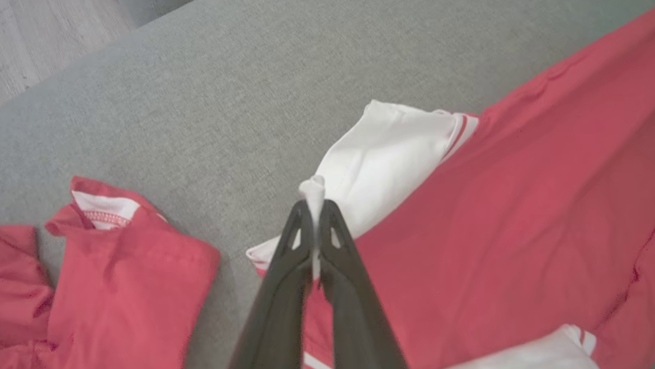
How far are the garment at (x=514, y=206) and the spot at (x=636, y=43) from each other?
about 5.9 in

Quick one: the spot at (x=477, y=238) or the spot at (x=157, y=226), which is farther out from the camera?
the spot at (x=477, y=238)

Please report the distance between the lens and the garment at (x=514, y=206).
about 8.5 in

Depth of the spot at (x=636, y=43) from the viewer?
about 8.5 in

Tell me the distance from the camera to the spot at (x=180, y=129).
about 9.0 in

